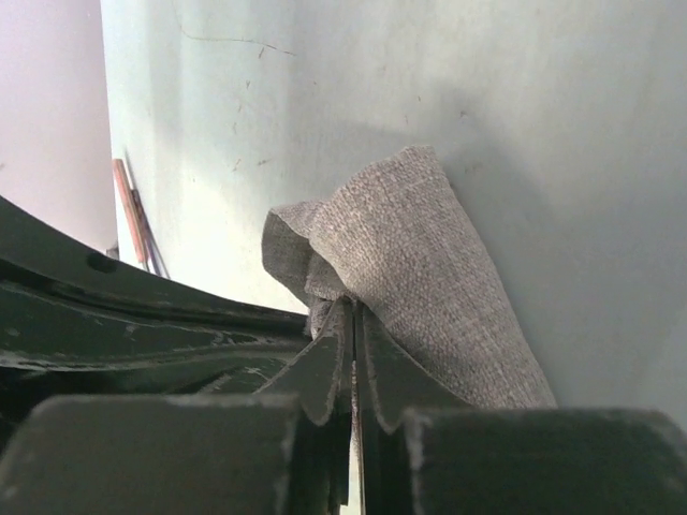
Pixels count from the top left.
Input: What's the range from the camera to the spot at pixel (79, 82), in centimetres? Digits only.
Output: 54.8
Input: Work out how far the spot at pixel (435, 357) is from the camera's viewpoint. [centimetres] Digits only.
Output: 11.1
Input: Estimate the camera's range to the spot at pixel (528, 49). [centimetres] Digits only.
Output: 10.2
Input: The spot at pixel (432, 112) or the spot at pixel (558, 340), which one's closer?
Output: spot at pixel (558, 340)
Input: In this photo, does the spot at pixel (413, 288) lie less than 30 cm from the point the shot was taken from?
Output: yes
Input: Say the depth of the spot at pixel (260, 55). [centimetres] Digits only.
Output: 20.5
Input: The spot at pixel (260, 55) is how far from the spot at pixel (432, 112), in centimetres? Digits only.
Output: 11.0
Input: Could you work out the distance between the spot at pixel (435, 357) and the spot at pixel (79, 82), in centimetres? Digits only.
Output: 59.3
